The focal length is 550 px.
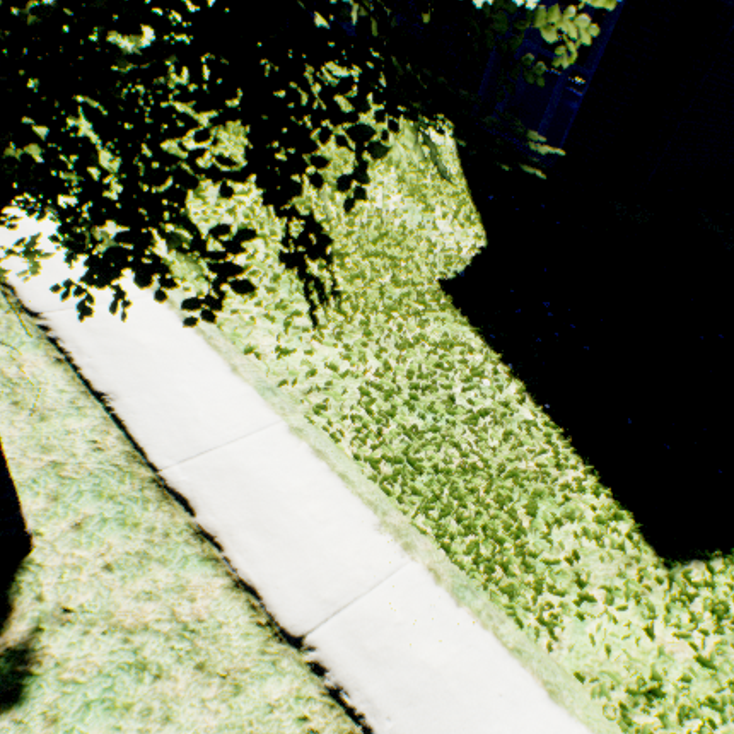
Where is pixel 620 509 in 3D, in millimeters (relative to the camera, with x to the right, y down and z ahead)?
(2631, 1473, 5250)

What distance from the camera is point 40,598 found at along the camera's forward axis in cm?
349

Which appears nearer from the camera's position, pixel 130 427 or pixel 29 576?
pixel 29 576

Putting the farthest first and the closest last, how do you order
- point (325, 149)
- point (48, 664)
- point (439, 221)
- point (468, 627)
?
point (325, 149) → point (439, 221) → point (468, 627) → point (48, 664)

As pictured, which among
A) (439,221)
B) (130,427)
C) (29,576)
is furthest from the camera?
(439,221)

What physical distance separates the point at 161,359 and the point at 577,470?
4.35 metres

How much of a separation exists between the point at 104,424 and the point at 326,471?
1.81 m

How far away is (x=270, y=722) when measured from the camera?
313 cm

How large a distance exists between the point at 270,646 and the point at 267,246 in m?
5.61

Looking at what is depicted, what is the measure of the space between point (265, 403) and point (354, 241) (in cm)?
386

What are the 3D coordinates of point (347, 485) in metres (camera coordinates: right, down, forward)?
(-0.15, 1.04, 4.72)

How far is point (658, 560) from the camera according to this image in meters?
4.83

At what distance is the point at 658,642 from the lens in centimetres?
417

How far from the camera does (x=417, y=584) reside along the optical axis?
13.4 feet

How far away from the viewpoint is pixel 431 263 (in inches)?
333

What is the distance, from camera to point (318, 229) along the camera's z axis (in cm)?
187

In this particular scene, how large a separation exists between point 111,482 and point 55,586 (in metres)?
0.87

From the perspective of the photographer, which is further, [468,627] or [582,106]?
[582,106]

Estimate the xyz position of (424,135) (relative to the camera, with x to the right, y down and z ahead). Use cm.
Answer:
(24, -91, 227)

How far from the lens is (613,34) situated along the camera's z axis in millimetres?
10475

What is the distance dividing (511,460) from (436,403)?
1.03 meters

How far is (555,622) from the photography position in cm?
407

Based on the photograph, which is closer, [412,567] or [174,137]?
[174,137]
